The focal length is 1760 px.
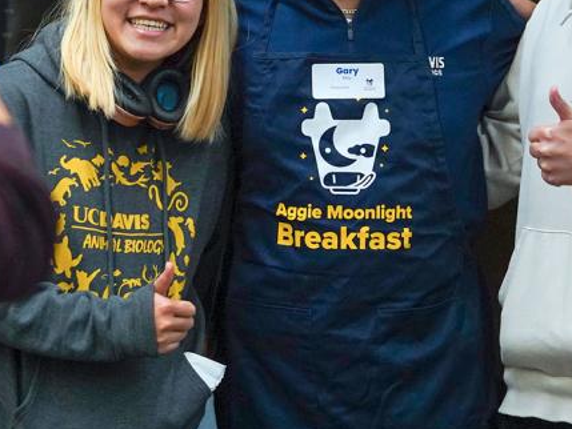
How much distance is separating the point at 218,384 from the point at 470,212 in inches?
20.4

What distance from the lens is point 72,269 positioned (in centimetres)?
267

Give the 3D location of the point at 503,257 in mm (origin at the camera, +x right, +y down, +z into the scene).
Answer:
(620, 123, 5065)

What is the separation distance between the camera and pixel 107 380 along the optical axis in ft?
8.71

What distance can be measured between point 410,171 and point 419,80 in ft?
0.51

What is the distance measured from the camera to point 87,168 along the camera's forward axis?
2.70m

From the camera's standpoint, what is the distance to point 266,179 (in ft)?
9.52

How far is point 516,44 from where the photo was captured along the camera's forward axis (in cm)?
305

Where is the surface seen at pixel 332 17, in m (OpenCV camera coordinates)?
(0.08, -0.33, 2.95)

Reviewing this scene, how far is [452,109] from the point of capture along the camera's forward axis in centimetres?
293

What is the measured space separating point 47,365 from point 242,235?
44 centimetres

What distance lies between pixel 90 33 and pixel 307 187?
1.45 ft

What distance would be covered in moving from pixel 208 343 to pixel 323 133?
414 mm

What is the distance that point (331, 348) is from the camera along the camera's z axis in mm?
2883

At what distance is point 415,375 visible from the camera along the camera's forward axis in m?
2.90

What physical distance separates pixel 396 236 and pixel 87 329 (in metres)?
0.58

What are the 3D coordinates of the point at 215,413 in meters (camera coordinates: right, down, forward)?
(-0.12, 0.33, 2.96)

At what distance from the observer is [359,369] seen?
289 centimetres
